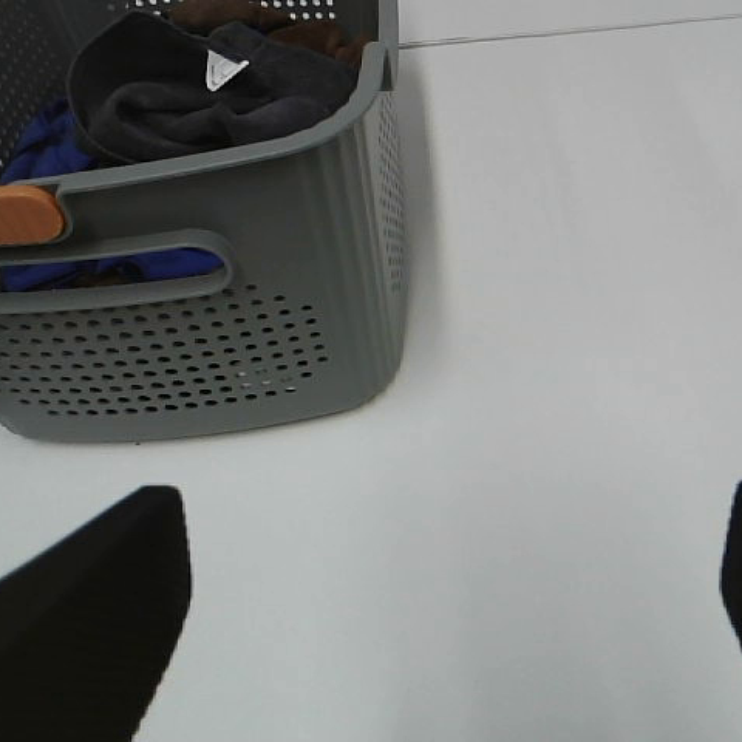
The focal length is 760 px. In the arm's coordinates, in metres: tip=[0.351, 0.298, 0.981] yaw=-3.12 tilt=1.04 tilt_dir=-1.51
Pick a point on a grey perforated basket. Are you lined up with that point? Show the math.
Grey perforated basket: at (299, 331)
Spot straight below the gripper: below the image
Offset right in the image ≈ -0.084 m
Offset up in the image ≈ 0.184 m
Image right, in the arm's axes = (cos(yaw), sin(yaw)) = (cos(-3.12), sin(-3.12)) = (-1.000, -0.022)
Image up, in the arm's axes = (-sin(yaw), cos(yaw)) = (0.022, -1.000)
Move = offset right * image right + offset up * image up = -0.084 * (-1.000, -0.022) + 0.184 * (0.022, -1.000) = (0.088, -0.182) m
New position = tip + move = (0.351, 0.298) + (0.088, -0.182) = (0.439, 0.116) m
Length of the move = sqrt(0.088^2 + (-0.182)^2) = 0.202 m
Lined up (within 0.02 m)? 0.202 >= 0.02, so no
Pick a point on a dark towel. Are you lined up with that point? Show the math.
Dark towel: at (158, 112)
Spot straight below the gripper: below the image
Offset right in the image ≈ -0.183 m
Offset up in the image ≈ 0.334 m
Image right, in the arm's axes = (cos(yaw), sin(yaw)) = (cos(-3.12), sin(-3.12)) = (-1.000, -0.022)
Image up, in the arm's axes = (-sin(yaw), cos(yaw)) = (0.022, -1.000)
Move = offset right * image right + offset up * image up = -0.183 * (-1.000, -0.022) + 0.334 * (0.022, -1.000) = (0.190, -0.330) m
New position = tip + move = (0.351, 0.298) + (0.190, -0.330) = (0.541, -0.032) m
Length of the move = sqrt(0.190^2 + (-0.330)^2) = 0.381 m
Lined up (within 0.02 m)? 0.381 >= 0.02, so no
